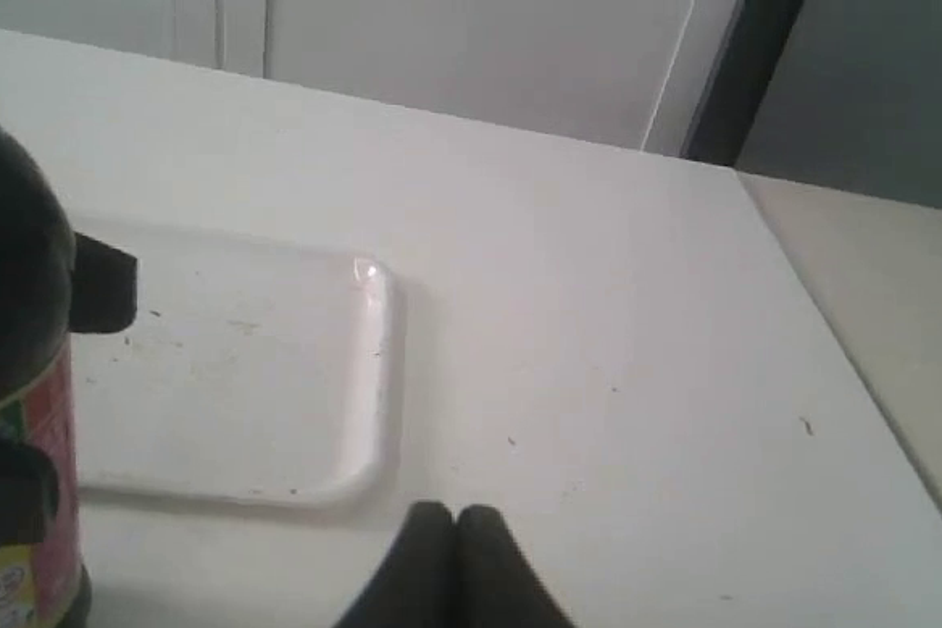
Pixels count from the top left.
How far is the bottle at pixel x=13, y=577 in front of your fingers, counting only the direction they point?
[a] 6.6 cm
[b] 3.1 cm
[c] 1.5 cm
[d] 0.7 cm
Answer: a
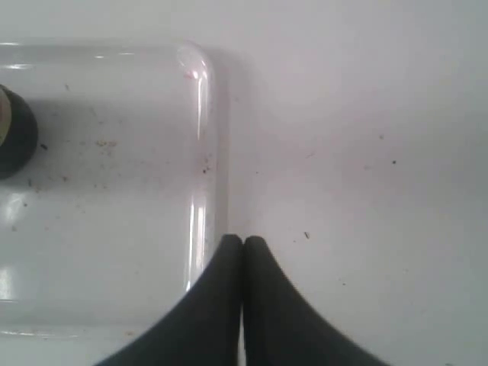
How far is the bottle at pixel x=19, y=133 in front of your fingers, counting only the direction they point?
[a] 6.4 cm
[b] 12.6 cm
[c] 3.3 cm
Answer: b
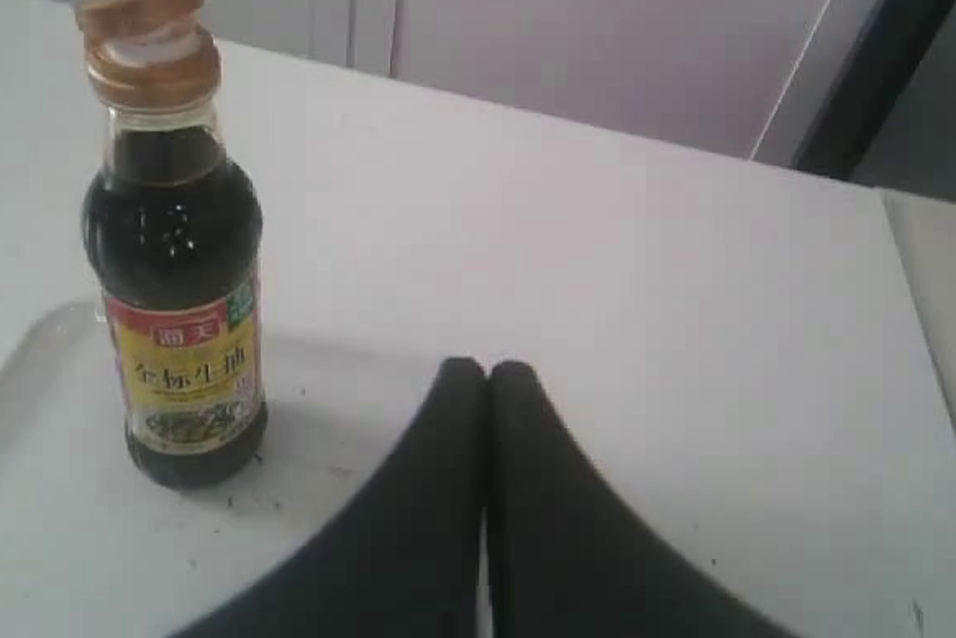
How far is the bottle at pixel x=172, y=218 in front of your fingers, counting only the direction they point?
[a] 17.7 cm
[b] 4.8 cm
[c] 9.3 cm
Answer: a
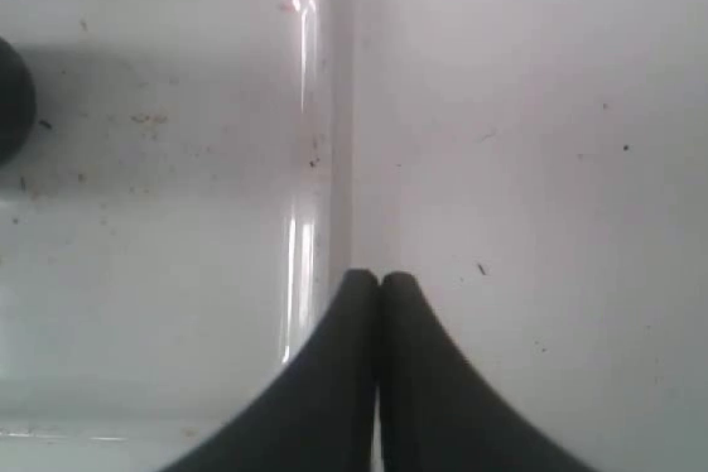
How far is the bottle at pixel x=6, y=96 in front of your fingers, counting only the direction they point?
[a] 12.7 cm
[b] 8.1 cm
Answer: a
